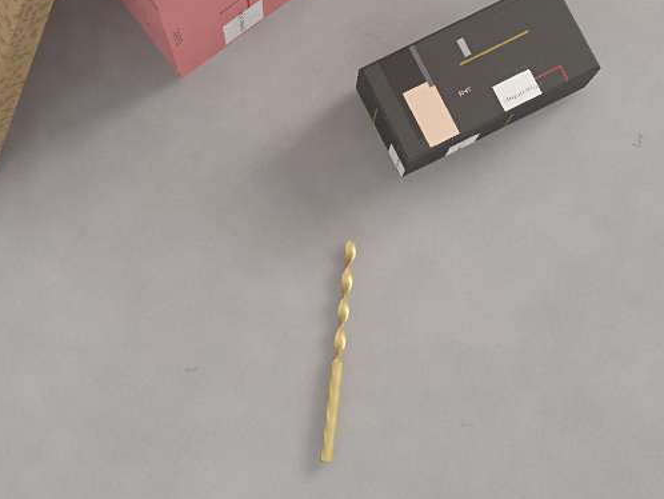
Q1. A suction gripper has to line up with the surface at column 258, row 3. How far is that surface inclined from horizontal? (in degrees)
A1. around 90°

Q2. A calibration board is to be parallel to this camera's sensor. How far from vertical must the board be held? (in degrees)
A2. around 82°

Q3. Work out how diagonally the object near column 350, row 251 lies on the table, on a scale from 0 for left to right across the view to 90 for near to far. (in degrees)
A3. around 83°

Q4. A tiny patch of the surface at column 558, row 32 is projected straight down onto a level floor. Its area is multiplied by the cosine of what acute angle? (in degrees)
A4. around 0°

